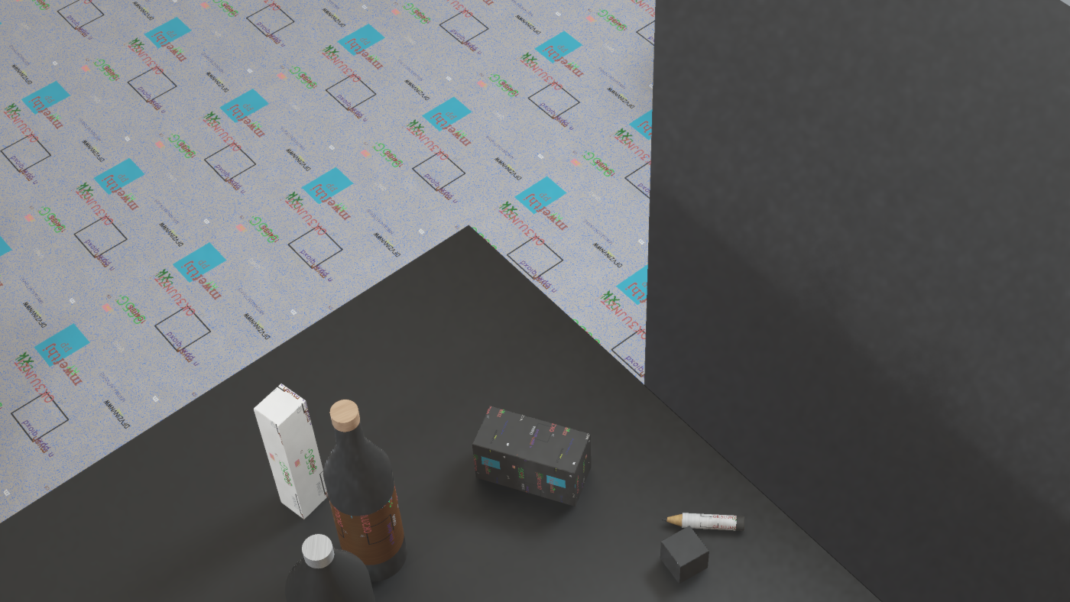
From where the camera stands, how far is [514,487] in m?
2.018

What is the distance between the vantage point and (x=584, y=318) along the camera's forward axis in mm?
3208

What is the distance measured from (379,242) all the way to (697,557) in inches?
62.37

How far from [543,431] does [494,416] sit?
64 mm

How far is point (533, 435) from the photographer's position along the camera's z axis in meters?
1.980

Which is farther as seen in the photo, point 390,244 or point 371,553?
point 390,244

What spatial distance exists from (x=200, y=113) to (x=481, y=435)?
1844 mm

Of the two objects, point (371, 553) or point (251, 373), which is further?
point (251, 373)

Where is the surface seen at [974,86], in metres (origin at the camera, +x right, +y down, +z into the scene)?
(0.497, -0.243, 1.856)

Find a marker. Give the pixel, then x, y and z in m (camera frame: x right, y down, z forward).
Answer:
[708, 521], at (0.208, 0.264, 1.965)

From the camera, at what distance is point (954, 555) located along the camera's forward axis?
2444mm

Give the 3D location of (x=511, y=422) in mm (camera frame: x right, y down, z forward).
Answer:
(-28, 147, 1993)

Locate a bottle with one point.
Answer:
[364, 496]

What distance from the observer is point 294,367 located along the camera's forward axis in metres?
2.151

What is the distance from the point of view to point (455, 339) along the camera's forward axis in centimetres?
217.1

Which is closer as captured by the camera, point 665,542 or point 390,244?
point 665,542

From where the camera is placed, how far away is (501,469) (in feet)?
6.551

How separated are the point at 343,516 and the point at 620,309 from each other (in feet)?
4.752

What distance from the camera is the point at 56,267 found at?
333.8 centimetres
